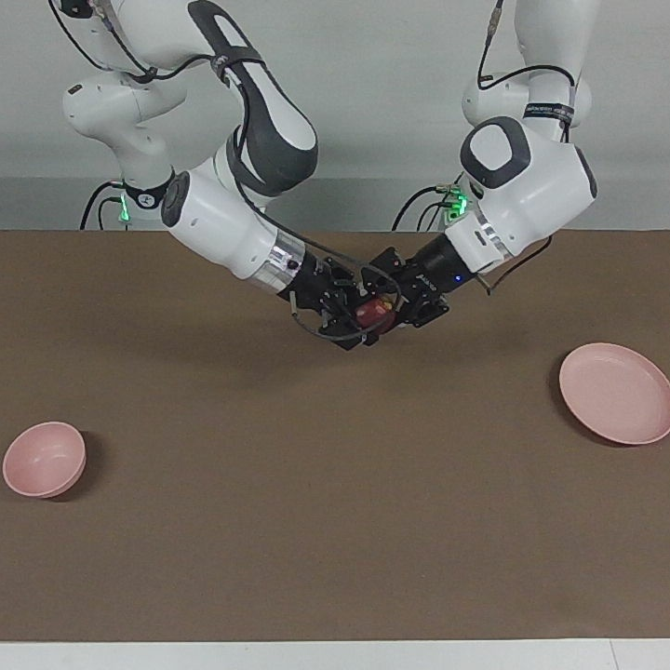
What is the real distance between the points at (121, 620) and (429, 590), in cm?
43.2
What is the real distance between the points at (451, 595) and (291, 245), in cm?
53.9
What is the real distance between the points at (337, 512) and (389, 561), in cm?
10.4
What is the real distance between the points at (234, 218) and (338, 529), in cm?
48.9
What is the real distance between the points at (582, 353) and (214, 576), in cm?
73.6
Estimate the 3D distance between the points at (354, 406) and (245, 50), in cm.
57.5
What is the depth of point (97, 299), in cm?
112.2
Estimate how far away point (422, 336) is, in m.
1.08
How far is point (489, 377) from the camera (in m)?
1.03
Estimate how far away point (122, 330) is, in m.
1.08
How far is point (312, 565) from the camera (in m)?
0.83
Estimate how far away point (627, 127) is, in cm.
178.0
